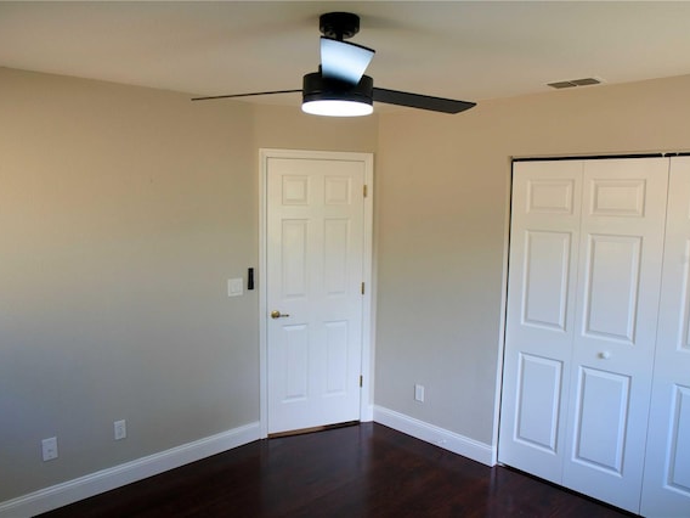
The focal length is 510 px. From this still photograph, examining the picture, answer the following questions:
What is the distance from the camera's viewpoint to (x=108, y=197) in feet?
9.48

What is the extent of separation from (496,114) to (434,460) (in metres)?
2.34

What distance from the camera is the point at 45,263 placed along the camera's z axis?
2694mm

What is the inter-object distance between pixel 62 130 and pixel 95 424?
1.68 meters

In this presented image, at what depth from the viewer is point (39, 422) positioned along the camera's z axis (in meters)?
2.75

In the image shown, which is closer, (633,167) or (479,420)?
(633,167)

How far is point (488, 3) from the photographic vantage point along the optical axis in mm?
1627

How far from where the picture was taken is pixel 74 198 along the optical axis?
2.77 metres

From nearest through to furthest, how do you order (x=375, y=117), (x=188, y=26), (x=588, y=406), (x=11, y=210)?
1. (x=188, y=26)
2. (x=11, y=210)
3. (x=588, y=406)
4. (x=375, y=117)

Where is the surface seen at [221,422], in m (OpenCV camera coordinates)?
(-0.86, 1.14, 3.54)

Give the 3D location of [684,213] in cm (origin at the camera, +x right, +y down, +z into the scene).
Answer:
(176, -24, 268)

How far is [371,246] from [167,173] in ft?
5.24

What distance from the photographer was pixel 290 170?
11.8 ft

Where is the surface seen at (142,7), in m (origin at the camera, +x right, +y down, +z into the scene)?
(-0.67, -0.84, 1.68)

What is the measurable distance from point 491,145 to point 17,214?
2767 mm

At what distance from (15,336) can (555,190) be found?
314 centimetres

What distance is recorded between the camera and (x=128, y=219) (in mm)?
2972

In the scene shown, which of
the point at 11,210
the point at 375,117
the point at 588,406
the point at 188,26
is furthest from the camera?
the point at 375,117

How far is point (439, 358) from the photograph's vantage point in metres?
3.67

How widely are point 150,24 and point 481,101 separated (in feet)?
7.06

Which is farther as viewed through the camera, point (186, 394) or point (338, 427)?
point (338, 427)

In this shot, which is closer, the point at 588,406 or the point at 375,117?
the point at 588,406

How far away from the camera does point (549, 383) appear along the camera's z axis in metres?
3.22
